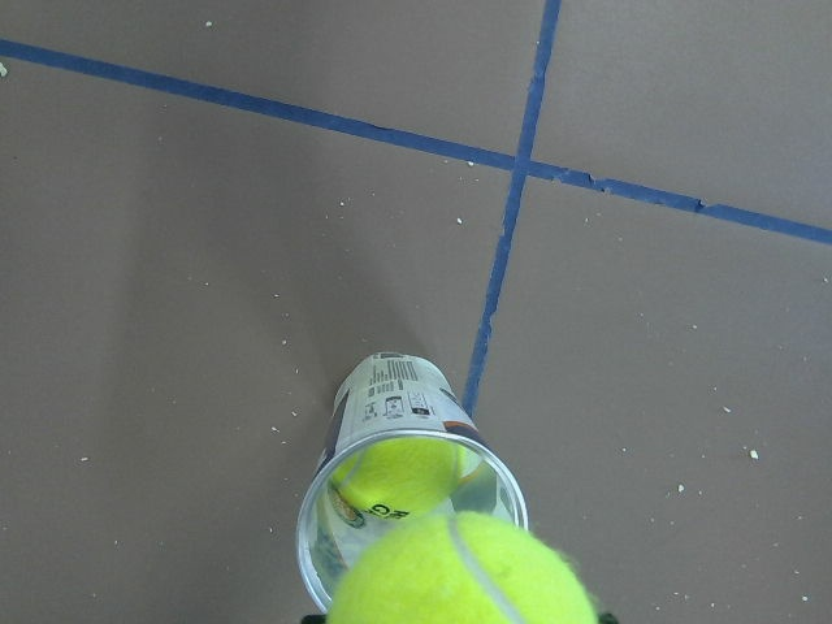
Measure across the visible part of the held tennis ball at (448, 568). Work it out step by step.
Physical size ≈ 5.9 cm
Edges: (352, 568), (570, 568)
Apparent size = 570 - 352 = 218 px
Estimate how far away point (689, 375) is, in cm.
42.1
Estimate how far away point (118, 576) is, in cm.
40.9
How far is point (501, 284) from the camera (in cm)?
40.7
